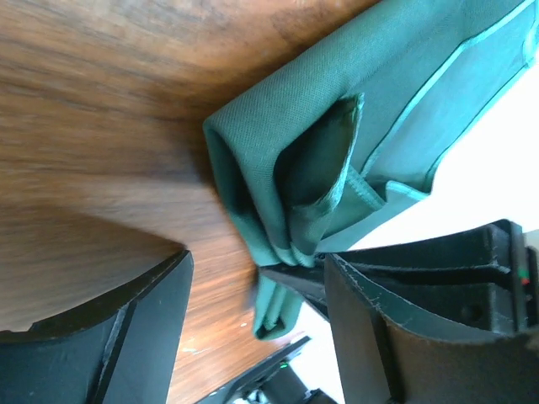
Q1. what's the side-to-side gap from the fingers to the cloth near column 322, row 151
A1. right by 1.0 in

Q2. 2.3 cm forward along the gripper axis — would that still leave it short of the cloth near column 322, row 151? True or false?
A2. false

